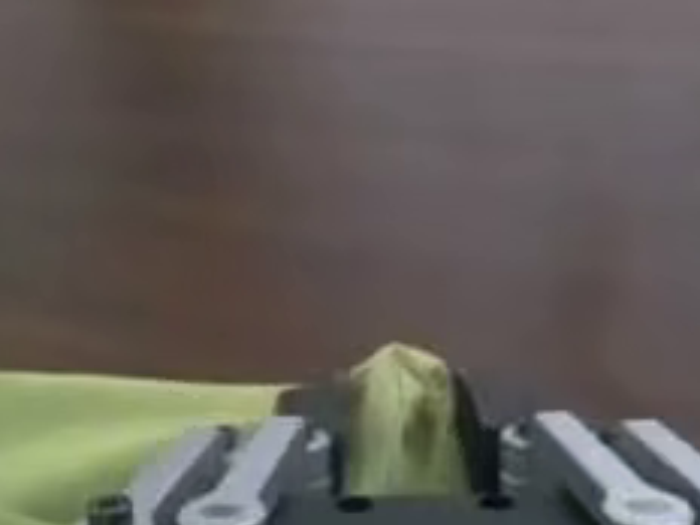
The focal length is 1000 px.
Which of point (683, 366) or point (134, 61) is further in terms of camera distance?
point (134, 61)

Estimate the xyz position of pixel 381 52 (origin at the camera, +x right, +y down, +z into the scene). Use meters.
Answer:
(0.012, -0.077, 0.359)

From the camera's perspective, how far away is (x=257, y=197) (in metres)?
0.311

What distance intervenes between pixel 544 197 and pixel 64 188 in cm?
15.2

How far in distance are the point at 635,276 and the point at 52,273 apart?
6.62 inches

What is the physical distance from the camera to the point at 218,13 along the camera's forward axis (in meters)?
0.383

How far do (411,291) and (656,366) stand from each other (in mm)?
68

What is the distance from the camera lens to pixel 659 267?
284 millimetres

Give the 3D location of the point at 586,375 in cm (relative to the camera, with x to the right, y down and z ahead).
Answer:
(6.1, 2.9, 26.1)

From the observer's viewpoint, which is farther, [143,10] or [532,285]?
[143,10]

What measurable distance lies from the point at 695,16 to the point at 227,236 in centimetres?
19.6

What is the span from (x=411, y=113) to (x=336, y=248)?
0.067 metres

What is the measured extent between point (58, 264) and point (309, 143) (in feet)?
0.289

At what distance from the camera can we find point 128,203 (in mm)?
311

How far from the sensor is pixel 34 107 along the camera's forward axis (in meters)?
0.349

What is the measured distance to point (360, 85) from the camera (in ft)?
1.132

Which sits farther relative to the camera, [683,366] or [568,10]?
[568,10]

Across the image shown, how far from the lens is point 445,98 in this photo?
33.9 cm

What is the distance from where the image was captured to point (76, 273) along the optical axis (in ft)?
0.961

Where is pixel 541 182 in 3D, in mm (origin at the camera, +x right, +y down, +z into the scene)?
(60, -25, 309)

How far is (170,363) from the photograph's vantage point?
0.269 meters
